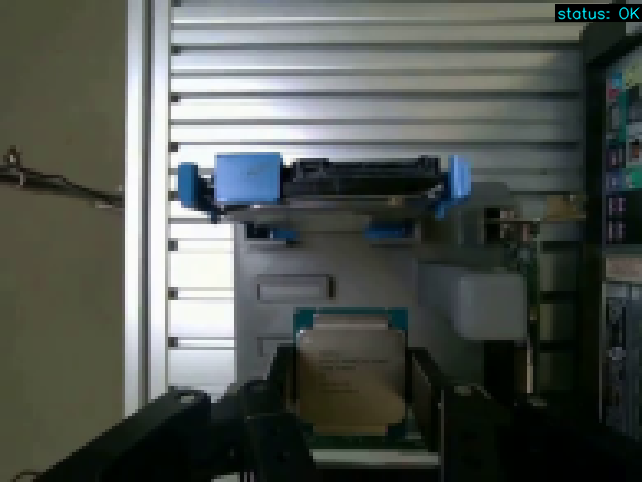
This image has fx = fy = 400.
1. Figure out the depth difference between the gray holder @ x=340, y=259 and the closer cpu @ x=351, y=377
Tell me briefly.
Estimated 16.6 cm.
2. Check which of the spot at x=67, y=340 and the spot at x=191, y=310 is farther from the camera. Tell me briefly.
Probably the spot at x=67, y=340.
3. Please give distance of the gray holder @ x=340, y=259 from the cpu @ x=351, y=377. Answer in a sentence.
They're about 16.9 cm apart.
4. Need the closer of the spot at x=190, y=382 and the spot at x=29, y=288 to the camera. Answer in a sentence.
The spot at x=190, y=382 is closest.
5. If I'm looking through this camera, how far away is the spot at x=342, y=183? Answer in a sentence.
I'd estimate 15.8 cm.
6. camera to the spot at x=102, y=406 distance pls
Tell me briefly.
Somewhere near 114.5 cm.
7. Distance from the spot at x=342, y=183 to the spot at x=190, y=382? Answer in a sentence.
The distance is about 23.5 cm.
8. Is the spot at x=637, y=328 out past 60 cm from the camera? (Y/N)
N
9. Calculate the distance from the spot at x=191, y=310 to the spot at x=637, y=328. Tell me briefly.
Approximately 32.8 cm.
